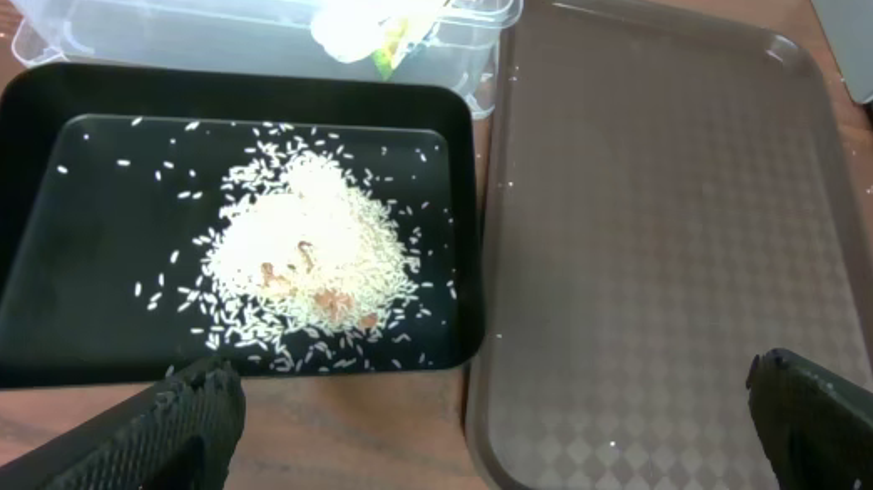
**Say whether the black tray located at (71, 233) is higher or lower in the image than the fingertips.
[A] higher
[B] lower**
A

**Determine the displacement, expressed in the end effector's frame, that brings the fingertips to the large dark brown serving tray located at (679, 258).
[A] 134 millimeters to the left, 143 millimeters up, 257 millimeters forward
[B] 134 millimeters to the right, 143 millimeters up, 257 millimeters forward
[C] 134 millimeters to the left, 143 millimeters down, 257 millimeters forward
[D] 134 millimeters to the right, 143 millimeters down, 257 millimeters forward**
D

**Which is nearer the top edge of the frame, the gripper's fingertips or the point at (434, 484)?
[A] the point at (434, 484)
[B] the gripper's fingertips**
B

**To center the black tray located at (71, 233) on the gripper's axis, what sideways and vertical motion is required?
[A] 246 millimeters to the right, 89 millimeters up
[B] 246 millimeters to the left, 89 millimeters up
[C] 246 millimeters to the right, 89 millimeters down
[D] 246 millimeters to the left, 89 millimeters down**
D

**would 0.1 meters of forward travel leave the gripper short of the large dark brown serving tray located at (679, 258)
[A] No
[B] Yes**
B

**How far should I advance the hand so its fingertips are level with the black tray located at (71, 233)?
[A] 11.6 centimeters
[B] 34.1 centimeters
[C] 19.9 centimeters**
C

